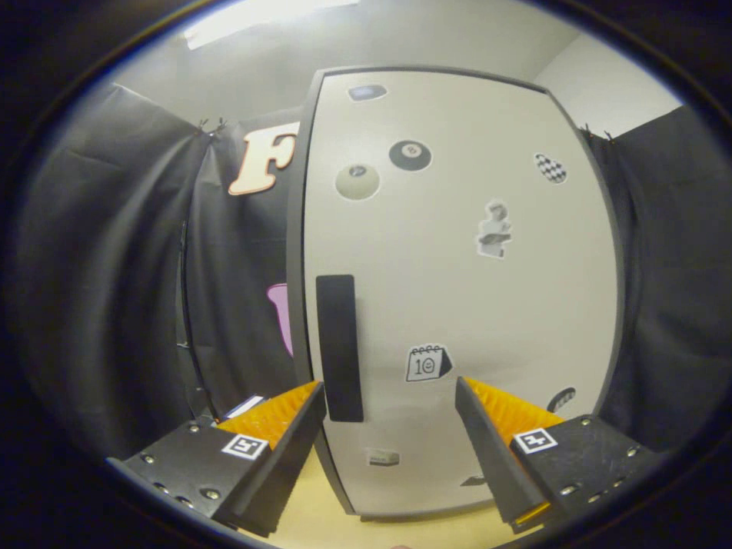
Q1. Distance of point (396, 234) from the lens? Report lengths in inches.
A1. Approximately 8.3 in.

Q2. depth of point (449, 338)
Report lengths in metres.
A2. Approximately 0.203 m.

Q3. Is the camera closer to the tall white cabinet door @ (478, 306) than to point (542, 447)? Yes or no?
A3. No.

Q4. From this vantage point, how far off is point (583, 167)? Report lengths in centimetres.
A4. Approximately 19.5 cm.

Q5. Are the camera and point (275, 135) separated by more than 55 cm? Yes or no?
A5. Yes.

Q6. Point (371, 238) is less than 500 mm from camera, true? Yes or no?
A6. Yes.

